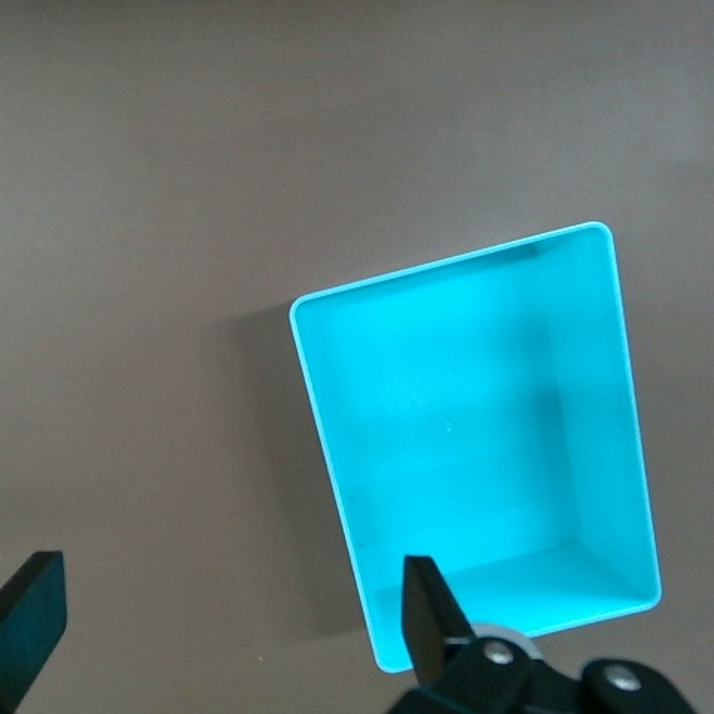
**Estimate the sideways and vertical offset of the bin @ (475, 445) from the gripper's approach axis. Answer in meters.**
You'd move 0.201 m to the right and 0.065 m down.

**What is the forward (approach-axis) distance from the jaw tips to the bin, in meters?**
About 0.370 m along the axis.

